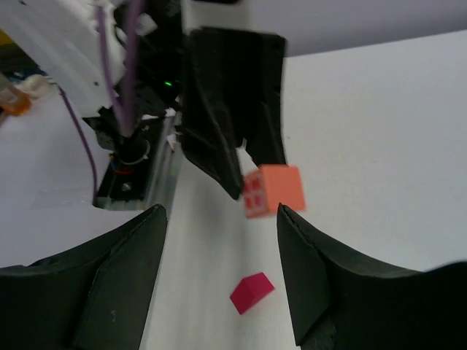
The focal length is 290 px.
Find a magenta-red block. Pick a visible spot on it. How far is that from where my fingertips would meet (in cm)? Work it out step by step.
Where the fingertips would meet: at (221, 211), depth ≈ 14.9 cm
Magenta-red block: at (253, 287), depth ≈ 37.4 cm
Forward = object depth − fingertip depth = 37.4 − 14.9 = 22.5 cm
Right of the fingertips ≈ 3.2 cm
Down from the fingertips ≈ 12.6 cm
Total distance = √(forward² + right² + down²) = √(22.5² + 3.2² + 12.6²) = 26.0 cm
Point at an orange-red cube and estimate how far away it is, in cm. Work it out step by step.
Pixel: (274, 184)
Edge pixels: (243, 193), (301, 184)
Apparent size = √((301 − 243)² + (193 − 184)²) = 59 px
Physical size ≈ 3.9 cm
Depth = focal length × physical size ÷ apparent size = 290 × 3.9 ÷ 59 = 19.2 cm
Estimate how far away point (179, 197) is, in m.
0.513
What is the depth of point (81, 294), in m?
0.066
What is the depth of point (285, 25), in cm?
65.1
